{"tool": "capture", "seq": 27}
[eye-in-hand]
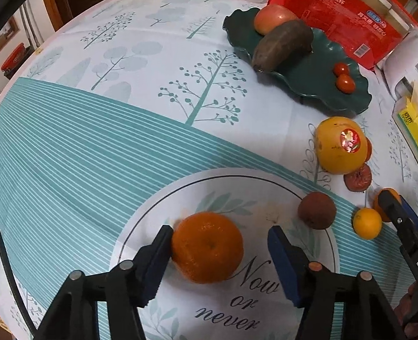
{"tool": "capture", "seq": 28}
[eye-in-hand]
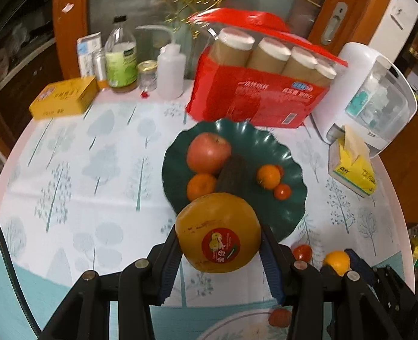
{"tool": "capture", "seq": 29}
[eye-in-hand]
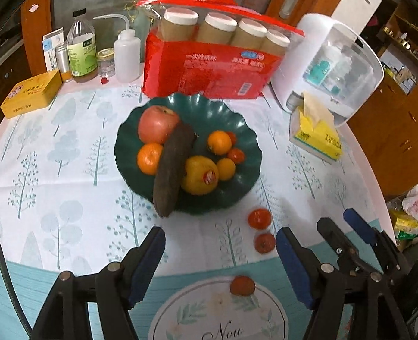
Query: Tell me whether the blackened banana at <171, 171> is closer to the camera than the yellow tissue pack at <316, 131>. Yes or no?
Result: Yes.
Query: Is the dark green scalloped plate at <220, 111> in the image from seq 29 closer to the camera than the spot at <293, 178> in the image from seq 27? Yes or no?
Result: No.
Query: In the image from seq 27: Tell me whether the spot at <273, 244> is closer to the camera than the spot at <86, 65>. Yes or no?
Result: Yes.
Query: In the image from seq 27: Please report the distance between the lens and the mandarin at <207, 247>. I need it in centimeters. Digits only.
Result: 9.6
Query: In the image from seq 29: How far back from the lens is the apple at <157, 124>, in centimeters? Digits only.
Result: 25.7
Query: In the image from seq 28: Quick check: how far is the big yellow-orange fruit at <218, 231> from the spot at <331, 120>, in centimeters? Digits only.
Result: 42.9
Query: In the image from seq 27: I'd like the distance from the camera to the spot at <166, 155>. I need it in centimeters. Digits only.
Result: 14.9
